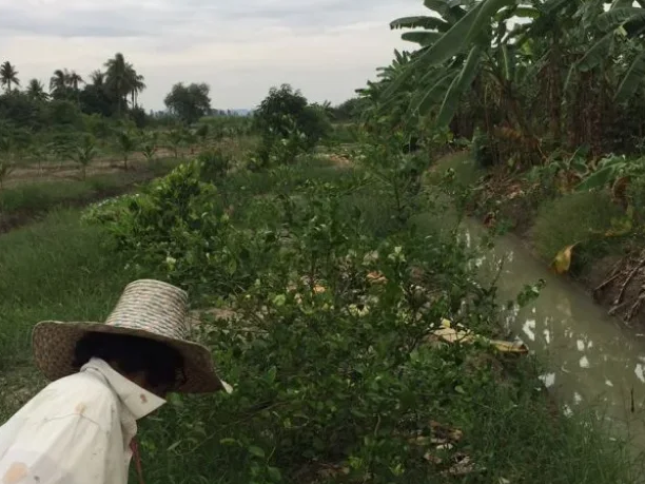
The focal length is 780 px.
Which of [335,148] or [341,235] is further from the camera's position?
[335,148]

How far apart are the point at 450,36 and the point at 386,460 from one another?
2759 mm

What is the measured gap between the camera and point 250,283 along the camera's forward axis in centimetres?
297

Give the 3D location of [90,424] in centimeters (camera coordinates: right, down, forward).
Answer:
(-49, 39, 168)

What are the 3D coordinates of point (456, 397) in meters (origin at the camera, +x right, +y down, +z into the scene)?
(0.48, 0.55, 2.75)

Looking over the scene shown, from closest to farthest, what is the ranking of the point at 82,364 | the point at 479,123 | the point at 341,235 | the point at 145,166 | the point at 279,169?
the point at 82,364 < the point at 341,235 < the point at 279,169 < the point at 479,123 < the point at 145,166

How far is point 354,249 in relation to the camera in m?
3.16

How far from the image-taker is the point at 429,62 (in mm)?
4560

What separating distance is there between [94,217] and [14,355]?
1631mm

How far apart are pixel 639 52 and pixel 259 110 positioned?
12.3 m

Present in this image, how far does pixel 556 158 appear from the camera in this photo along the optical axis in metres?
9.69

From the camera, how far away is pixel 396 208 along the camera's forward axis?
5.41 meters

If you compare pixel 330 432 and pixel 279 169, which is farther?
pixel 279 169

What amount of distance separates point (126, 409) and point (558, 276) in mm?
6107

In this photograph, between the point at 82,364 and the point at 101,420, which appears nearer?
the point at 101,420

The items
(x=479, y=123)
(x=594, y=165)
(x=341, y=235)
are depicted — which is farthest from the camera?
(x=479, y=123)

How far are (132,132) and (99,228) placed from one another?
17093mm

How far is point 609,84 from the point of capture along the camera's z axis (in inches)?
357

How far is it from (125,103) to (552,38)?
136 ft

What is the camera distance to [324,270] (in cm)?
308

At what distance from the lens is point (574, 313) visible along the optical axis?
638 cm

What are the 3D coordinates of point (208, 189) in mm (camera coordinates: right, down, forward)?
(-577, -268, 3986)

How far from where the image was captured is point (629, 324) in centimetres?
578
